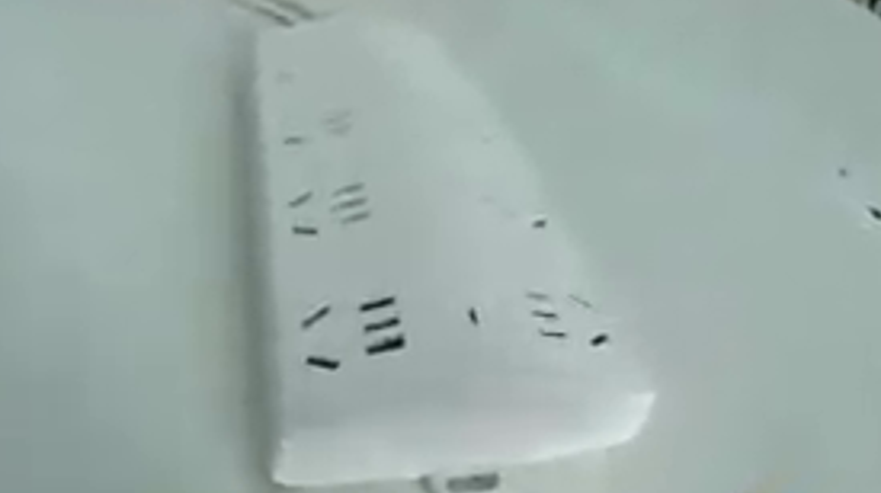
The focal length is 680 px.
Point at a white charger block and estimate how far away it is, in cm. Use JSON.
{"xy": [443, 331], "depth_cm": 15.5}
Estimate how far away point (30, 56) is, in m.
0.326
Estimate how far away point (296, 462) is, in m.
0.142
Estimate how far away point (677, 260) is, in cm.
22.7
